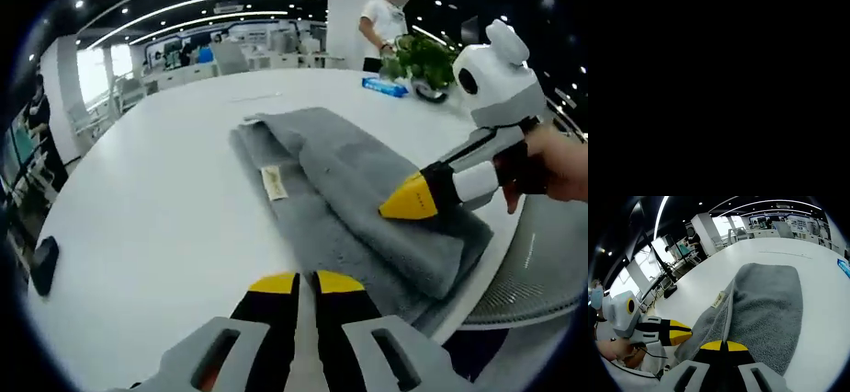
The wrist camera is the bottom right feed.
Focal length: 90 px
[INFO] camera range to the spot at pixel x=761, y=332: 0.11 m.
[INFO] camera depth of the towel at x=772, y=306: 0.13 m.
[INFO] distance from camera to the spot at pixel x=785, y=247: 0.33 m.
[INFO] camera range to the spot at pixel x=742, y=365: 0.05 m.
[INFO] camera proximity the spot at pixel x=773, y=236 vs the spot at pixel x=721, y=311: The spot at pixel x=721, y=311.
[INFO] dist the spot at pixel x=742, y=365 to the towel at x=772, y=306: 0.11 m.
